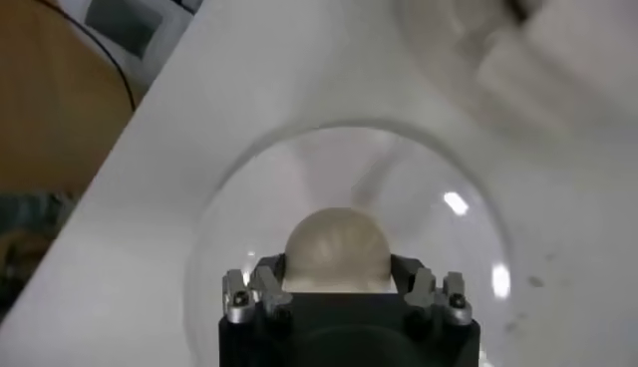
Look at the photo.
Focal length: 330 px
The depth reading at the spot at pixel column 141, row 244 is 32 centimeters.
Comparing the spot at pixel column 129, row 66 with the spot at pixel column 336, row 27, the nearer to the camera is the spot at pixel column 336, row 27.
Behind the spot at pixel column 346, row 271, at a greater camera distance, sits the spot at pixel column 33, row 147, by 81 centimeters.
